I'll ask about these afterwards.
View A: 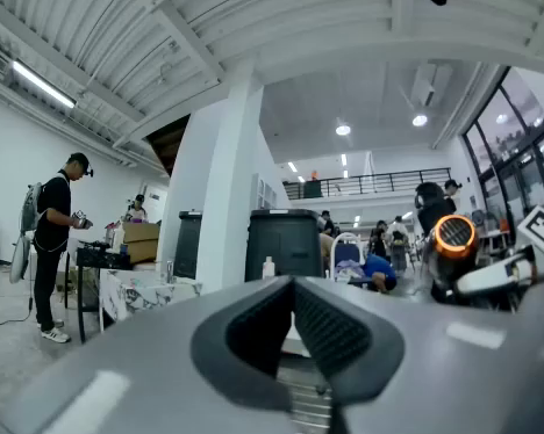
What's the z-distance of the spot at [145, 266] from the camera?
roughly 1.68 metres
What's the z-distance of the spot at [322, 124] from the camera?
roughly 5.30 metres
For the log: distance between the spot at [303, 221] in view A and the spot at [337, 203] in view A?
roughly 5.66 metres
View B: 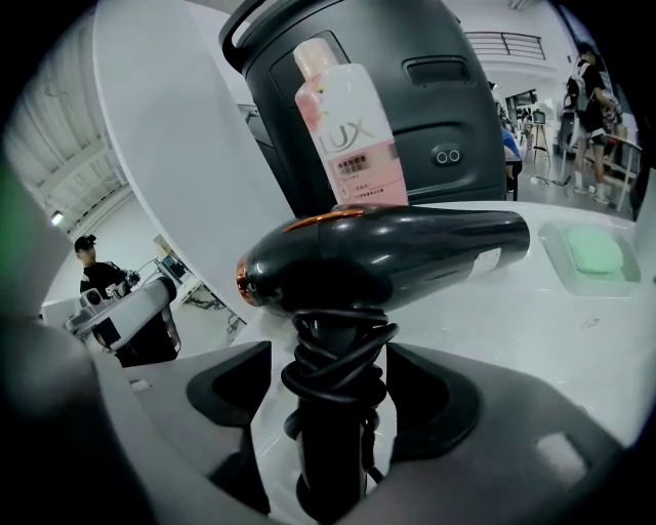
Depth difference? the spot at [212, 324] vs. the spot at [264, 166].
roughly 0.06 metres
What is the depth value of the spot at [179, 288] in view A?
roughly 0.94 metres
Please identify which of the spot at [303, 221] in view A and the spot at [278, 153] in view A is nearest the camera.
the spot at [303, 221] in view A
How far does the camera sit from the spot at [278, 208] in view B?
roughly 0.33 metres
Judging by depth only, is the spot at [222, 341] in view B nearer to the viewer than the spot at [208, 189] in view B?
no
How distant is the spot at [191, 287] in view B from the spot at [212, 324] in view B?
roughly 0.12 metres
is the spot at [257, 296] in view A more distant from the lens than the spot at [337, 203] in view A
no
